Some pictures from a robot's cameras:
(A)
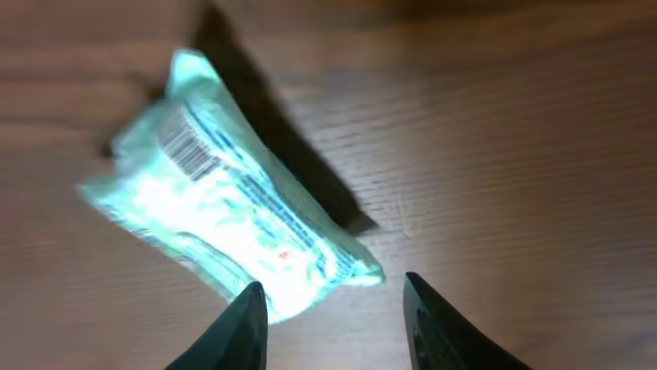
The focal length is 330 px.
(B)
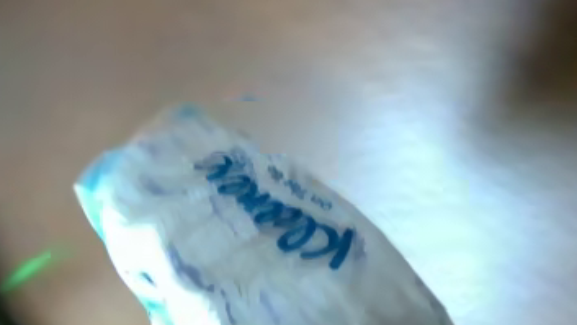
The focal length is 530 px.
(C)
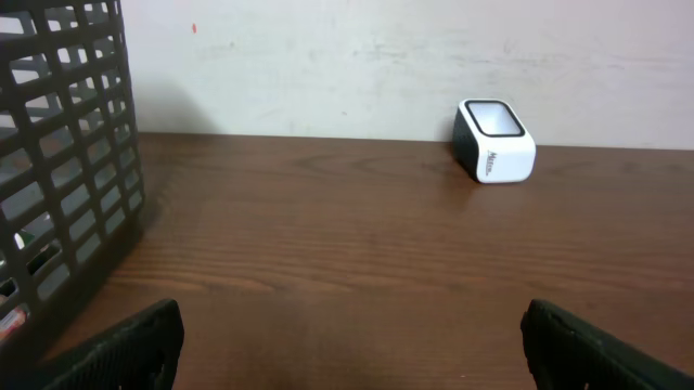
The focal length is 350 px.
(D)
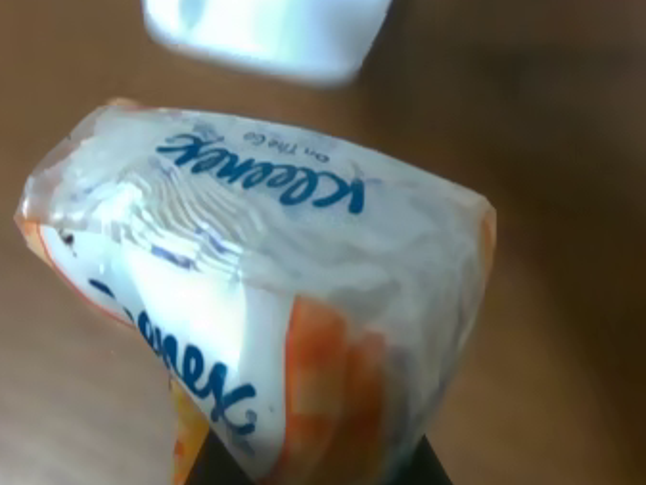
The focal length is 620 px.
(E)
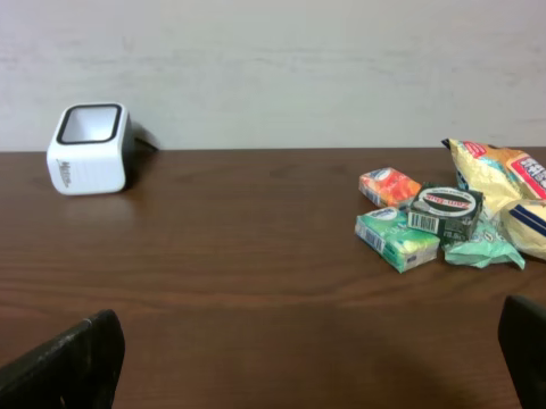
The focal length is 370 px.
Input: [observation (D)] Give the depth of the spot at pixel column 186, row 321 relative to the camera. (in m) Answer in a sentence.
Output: The spot at pixel column 186, row 321 appears at a camera distance of 0.075 m.
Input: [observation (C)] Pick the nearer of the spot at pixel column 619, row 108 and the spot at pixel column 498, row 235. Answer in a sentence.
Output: Of the spot at pixel column 619, row 108 and the spot at pixel column 498, row 235, the shallower in depth is the spot at pixel column 498, row 235.
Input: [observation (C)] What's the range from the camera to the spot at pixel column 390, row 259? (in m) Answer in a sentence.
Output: Along the camera's viewing axis, the spot at pixel column 390, row 259 is 0.358 m out.
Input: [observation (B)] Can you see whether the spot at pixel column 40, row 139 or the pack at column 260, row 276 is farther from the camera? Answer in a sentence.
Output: Looking at the spot at pixel column 40, row 139 and the pack at column 260, row 276, the one further back is the spot at pixel column 40, row 139.
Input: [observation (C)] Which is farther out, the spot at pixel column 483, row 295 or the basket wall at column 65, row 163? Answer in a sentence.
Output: Of the spot at pixel column 483, row 295 and the basket wall at column 65, row 163, the one sitting further away is the spot at pixel column 483, row 295.
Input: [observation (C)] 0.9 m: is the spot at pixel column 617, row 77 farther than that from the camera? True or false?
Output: false
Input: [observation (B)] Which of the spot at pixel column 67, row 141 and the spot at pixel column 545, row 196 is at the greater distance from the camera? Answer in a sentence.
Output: Depth comparison of the spot at pixel column 67, row 141 and the spot at pixel column 545, row 196: the farther is the spot at pixel column 67, row 141.
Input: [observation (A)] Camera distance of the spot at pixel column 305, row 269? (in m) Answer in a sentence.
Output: The spot at pixel column 305, row 269 lies at roughly 0.143 m from the camera.
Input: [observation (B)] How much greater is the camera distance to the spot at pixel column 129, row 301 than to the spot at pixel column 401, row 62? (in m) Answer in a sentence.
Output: The additional distance from the camera to the spot at pixel column 129, row 301, beyond the spot at pixel column 401, row 62, is 0.154 m.
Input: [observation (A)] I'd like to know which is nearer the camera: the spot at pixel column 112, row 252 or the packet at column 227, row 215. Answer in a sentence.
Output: Between the packet at column 227, row 215 and the spot at pixel column 112, row 252, the nearer to the camera turns out to be the packet at column 227, row 215.
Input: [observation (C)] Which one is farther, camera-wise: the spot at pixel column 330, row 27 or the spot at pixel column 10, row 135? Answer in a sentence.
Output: From the camera's viewpoint, the farther of the spot at pixel column 330, row 27 and the spot at pixel column 10, row 135 is the spot at pixel column 330, row 27.
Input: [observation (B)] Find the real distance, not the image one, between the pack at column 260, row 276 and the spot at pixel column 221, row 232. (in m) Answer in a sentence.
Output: The spot at pixel column 221, row 232 lies at a distance from the pack at column 260, row 276 of about 0.011 m.
